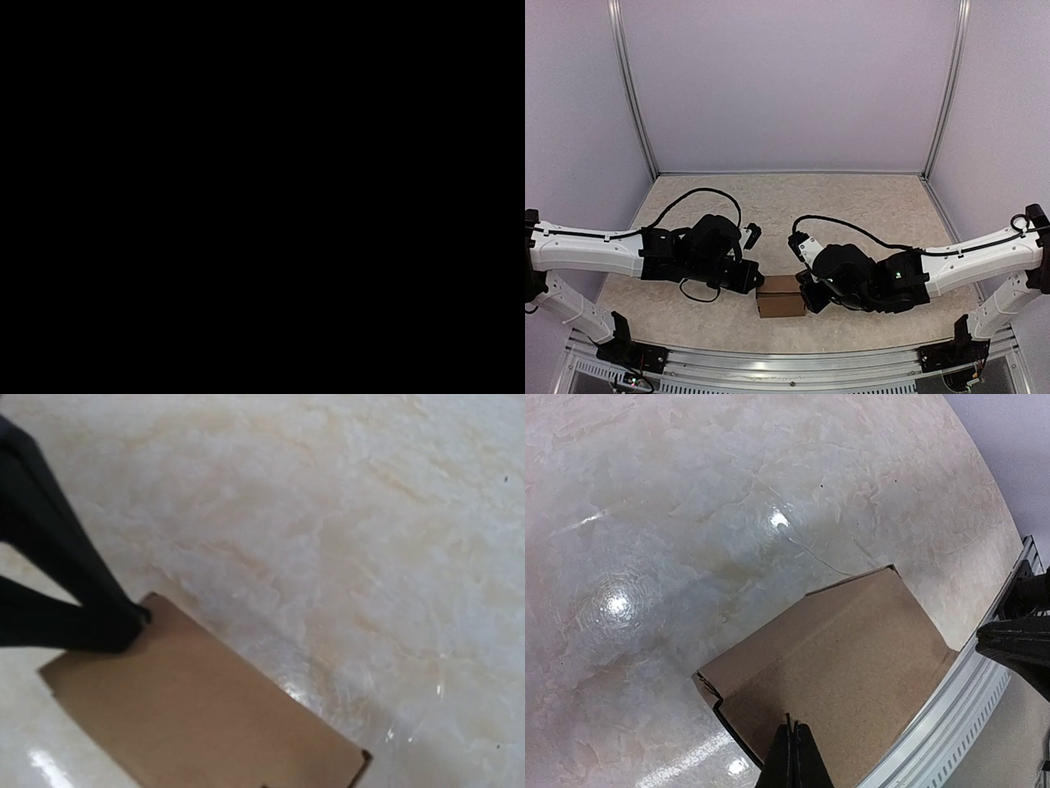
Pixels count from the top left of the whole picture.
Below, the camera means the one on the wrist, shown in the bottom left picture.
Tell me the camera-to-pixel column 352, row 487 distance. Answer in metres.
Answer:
0.336
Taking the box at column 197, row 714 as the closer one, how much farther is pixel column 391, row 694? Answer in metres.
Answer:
0.109
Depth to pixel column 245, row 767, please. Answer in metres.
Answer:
0.131
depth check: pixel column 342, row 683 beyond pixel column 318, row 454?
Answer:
No.
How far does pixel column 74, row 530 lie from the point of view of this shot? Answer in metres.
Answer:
0.126
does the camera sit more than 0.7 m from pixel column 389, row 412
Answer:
No.
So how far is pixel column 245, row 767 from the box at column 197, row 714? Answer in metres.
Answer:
0.024
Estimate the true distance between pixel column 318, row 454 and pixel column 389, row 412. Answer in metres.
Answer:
0.100
